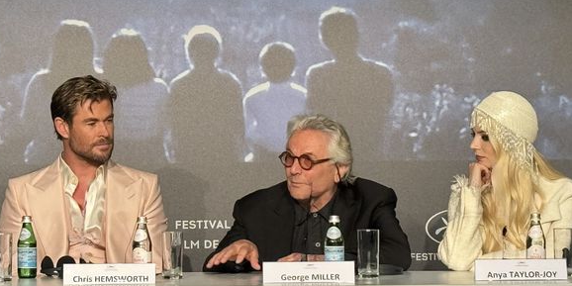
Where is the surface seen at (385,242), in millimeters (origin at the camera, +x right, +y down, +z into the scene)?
(399, 401, 4613)

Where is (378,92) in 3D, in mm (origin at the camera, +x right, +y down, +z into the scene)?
(454, -248, 5644)

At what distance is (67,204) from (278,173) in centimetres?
113

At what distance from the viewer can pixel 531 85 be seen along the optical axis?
5.64 metres

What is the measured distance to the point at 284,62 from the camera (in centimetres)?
561

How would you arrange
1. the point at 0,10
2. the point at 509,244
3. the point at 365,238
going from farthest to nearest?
the point at 0,10 > the point at 509,244 > the point at 365,238

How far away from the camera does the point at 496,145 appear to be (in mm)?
4699

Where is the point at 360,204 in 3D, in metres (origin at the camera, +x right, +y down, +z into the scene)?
(0.31, 0.26, 4.81)

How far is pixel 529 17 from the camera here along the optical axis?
5.66 meters

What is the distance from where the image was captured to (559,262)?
12.0ft

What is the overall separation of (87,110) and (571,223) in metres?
2.10

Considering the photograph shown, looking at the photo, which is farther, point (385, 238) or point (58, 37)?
point (58, 37)

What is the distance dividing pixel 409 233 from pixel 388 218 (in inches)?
38.8

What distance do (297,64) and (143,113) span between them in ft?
2.58

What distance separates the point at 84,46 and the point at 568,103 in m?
2.38

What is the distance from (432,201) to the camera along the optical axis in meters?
5.68

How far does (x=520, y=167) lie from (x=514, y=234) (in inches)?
11.4

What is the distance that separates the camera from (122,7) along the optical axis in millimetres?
5586

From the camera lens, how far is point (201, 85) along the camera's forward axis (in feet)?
18.4

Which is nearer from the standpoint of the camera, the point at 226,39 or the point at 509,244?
the point at 509,244

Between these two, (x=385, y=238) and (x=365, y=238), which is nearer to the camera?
(x=365, y=238)

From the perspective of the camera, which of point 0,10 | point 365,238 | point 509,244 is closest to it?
point 365,238

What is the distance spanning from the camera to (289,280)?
11.7ft
